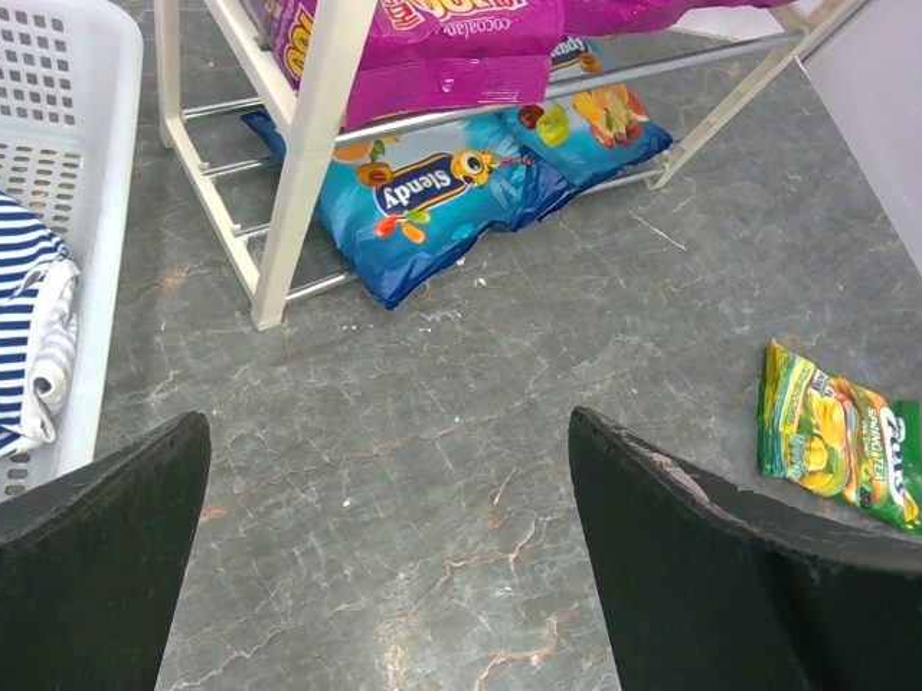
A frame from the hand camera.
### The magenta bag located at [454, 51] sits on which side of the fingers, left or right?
right

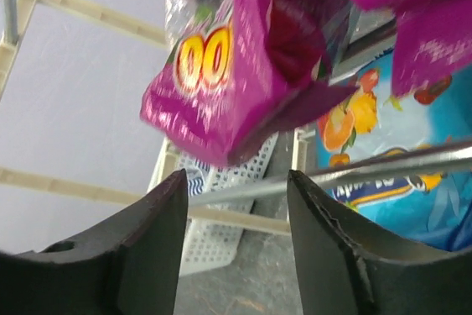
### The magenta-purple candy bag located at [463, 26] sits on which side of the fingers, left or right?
right

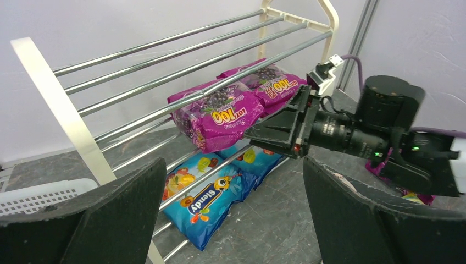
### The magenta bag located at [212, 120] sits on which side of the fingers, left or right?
left

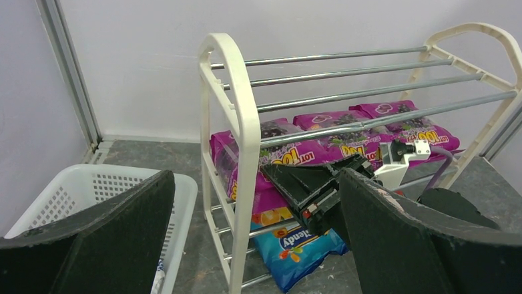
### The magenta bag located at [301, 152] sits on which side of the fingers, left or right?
right

